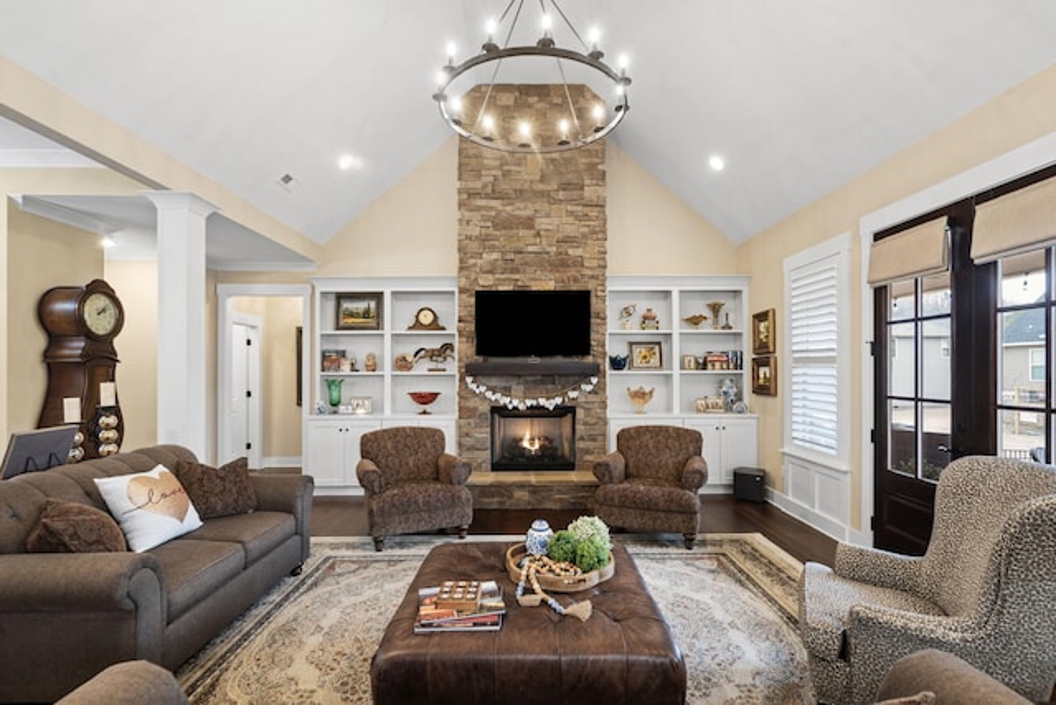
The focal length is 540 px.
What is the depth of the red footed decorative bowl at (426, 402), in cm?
620.5
